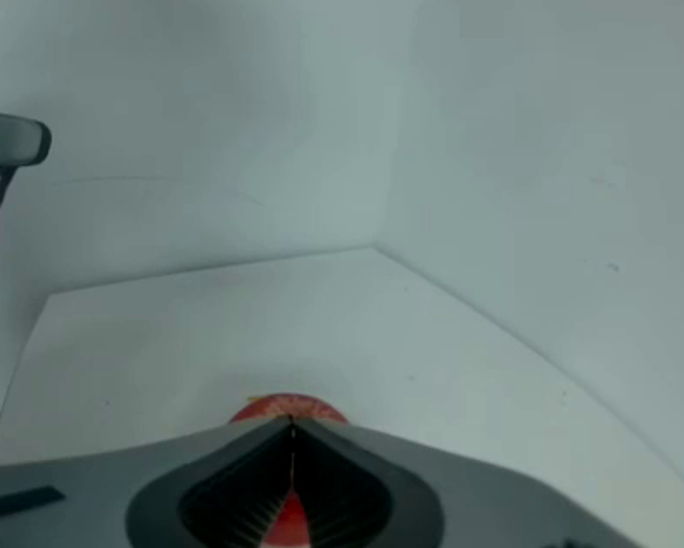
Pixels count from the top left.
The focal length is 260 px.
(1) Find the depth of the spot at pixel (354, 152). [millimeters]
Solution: 476
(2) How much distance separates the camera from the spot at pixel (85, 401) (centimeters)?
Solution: 15
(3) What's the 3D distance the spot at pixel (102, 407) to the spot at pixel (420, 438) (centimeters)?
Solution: 28
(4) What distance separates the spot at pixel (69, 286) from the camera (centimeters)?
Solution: 27
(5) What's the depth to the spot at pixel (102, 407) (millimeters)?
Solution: 151
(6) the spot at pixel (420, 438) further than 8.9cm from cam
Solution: Yes.
